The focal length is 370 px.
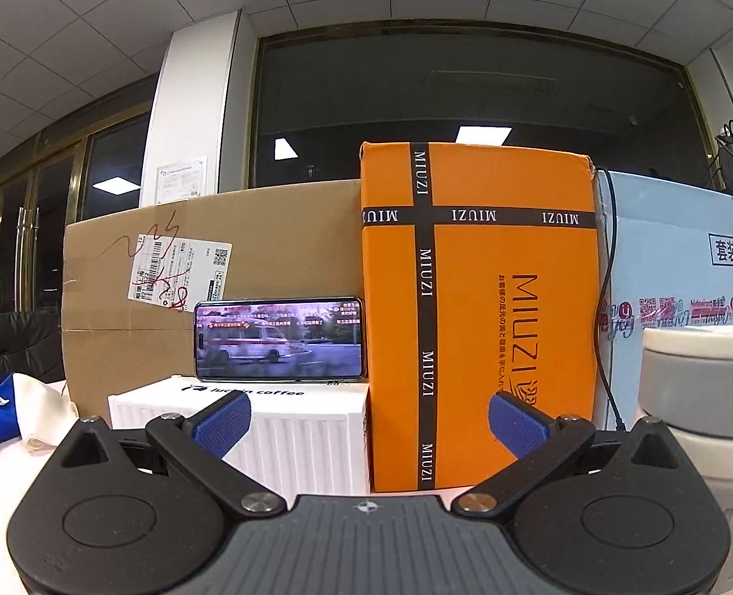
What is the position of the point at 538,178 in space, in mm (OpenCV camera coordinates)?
(145, -101, 277)

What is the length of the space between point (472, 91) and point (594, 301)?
118.06 inches

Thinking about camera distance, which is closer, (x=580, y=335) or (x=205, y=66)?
(x=580, y=335)

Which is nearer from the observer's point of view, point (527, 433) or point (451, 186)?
point (527, 433)

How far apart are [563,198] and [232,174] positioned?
1.85 m

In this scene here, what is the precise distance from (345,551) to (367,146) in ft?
0.92

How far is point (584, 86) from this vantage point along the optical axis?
7.538ft

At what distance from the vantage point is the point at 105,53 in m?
1.62

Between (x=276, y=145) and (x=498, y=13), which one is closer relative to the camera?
(x=498, y=13)

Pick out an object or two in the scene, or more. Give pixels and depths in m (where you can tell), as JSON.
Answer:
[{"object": "grey lidded cup", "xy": [699, 379]}, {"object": "orange box", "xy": [477, 320], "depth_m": 0.282}]

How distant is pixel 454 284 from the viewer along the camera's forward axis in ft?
0.92

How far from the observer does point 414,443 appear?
28.7cm

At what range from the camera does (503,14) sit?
1.75m

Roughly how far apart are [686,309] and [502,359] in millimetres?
228

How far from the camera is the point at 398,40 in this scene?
6.764 ft

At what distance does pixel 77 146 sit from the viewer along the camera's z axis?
6.993 ft

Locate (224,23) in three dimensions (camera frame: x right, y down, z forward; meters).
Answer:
(-0.844, -1.633, 1.638)

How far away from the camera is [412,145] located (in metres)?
0.28
